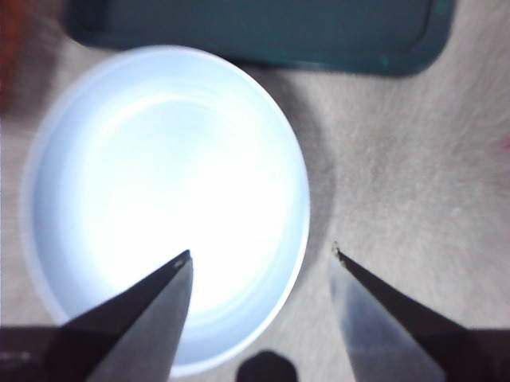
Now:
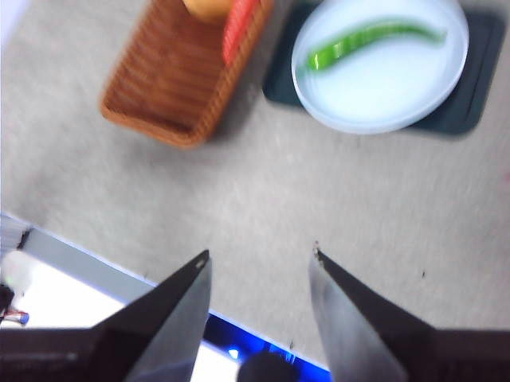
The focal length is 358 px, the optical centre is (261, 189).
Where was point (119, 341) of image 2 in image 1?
on the gripper
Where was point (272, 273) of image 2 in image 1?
hidden
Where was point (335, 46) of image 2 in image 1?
out of view
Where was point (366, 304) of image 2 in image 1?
on the gripper
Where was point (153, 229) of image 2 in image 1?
out of view
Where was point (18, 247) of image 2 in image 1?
out of view
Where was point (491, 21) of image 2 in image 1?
out of view
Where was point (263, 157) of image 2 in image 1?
[84, 147]
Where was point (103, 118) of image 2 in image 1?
out of view
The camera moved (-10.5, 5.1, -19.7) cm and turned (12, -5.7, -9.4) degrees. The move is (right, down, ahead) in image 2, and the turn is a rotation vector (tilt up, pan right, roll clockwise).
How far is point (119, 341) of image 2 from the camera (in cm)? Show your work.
Match in image 1: it moves with the camera, so can't triangulate
Depth ≈ 6.2 cm
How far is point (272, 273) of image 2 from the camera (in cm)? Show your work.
Match in image 1: hidden, so can't triangulate
Depth ≈ 43.5 cm
